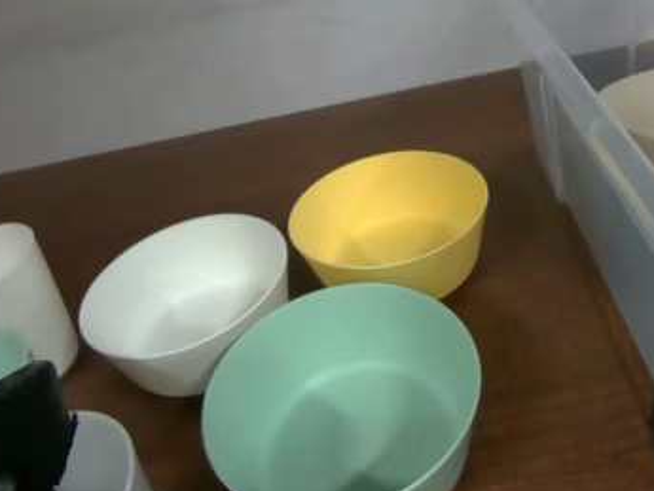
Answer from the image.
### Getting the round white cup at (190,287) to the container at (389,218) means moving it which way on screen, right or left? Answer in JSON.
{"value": "right"}

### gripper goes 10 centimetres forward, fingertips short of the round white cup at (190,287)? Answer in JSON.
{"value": true}

